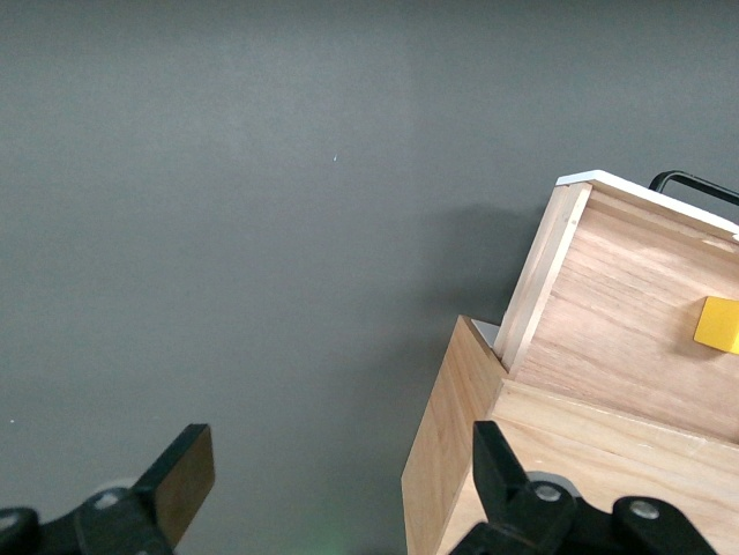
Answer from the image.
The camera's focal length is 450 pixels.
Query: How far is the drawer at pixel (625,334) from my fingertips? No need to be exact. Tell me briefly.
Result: The drawer at pixel (625,334) sits 16 in from the gripper's fingertips.
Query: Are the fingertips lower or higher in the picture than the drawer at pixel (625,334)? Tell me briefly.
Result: In the picture, the fingertips appear lower than the drawer at pixel (625,334).
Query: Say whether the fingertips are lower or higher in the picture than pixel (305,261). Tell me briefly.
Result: The fingertips are lower in the picture.
